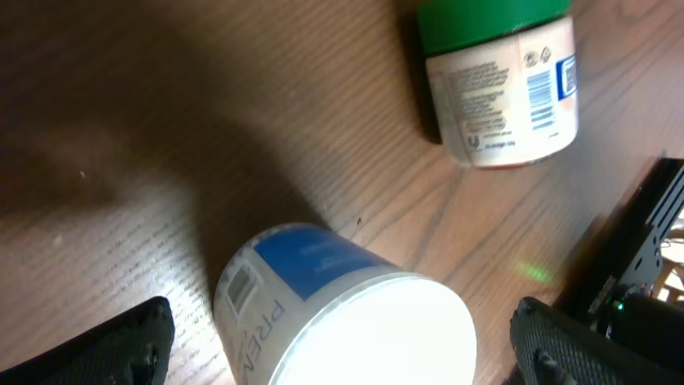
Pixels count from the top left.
Prompt: nearer the camera? the surface at (366,112) or the surface at (451,339)
Use a full sentence.
Response: Of the surface at (366,112) and the surface at (451,339), the shallower in depth is the surface at (451,339).

Prompt: Based on this photo, what's the distance between the surface at (120,259) and the surface at (461,226)? Use a full sentence.
Response: The estimated distance from the surface at (461,226) to the surface at (120,259) is 0.193m.

Prompt: What is the distance between the camera and the surface at (564,359)? Use a full sentence.
Response: The camera sees the surface at (564,359) at a depth of 0.072m.

